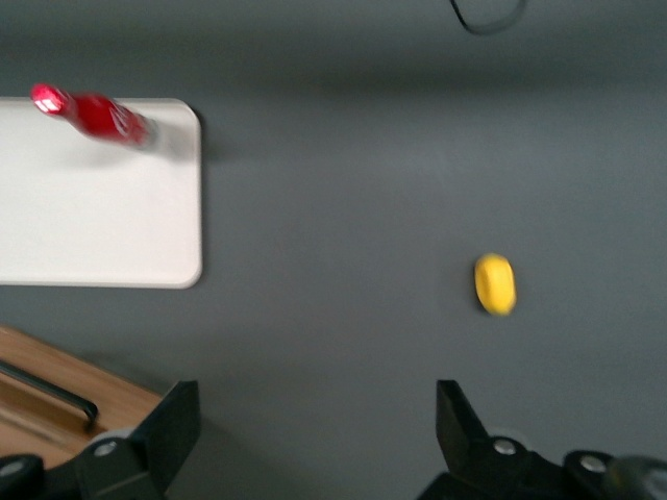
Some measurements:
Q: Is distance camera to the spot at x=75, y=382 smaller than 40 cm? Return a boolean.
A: False
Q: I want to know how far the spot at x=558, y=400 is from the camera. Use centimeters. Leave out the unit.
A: 60.3
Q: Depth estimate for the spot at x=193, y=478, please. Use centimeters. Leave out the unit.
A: 61.4
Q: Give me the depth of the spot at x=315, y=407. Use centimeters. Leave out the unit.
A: 60.6
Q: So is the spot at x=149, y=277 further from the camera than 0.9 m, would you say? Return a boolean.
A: False
